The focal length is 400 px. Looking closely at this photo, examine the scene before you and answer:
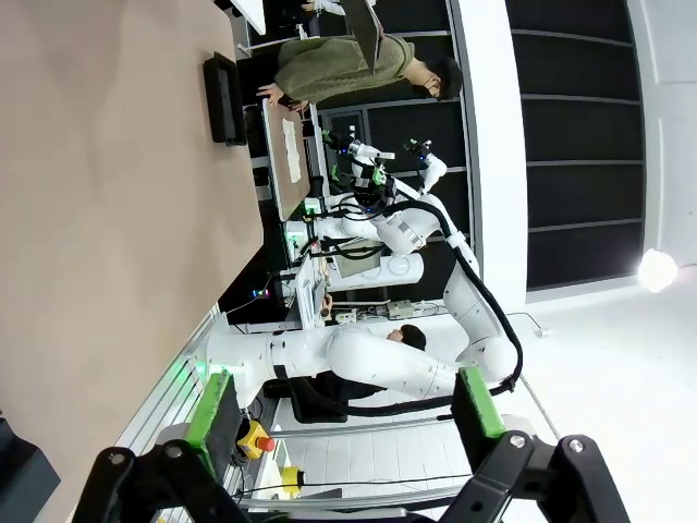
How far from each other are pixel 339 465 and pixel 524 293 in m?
3.406

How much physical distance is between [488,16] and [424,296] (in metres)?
3.730

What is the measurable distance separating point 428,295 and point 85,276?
5.119 meters

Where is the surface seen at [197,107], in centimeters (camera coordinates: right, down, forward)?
(-26.3, -28.0, 61.8)

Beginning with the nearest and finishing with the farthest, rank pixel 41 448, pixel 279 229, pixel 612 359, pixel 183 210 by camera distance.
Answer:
pixel 41 448, pixel 183 210, pixel 279 229, pixel 612 359

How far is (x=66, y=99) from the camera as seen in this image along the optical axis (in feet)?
0.923

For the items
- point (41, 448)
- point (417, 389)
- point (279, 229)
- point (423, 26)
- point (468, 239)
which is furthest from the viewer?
point (468, 239)

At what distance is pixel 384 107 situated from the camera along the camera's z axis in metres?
4.472

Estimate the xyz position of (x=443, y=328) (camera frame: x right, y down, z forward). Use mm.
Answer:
(1195, 760, 4789)

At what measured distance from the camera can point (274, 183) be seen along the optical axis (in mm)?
1779

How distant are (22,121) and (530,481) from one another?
387mm

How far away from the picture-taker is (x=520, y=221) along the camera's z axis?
4689 millimetres

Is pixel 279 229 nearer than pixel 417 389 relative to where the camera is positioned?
No

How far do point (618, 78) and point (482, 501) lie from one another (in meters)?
6.258

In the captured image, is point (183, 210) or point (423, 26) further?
point (423, 26)

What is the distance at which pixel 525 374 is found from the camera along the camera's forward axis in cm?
374.0

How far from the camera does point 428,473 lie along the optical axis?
2.822 meters

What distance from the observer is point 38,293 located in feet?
0.804

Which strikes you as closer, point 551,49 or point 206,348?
point 206,348

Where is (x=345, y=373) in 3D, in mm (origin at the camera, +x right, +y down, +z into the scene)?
(-4, 220, 803)

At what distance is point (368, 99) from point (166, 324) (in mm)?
4521

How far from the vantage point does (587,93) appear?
4304 mm

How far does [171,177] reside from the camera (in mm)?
513
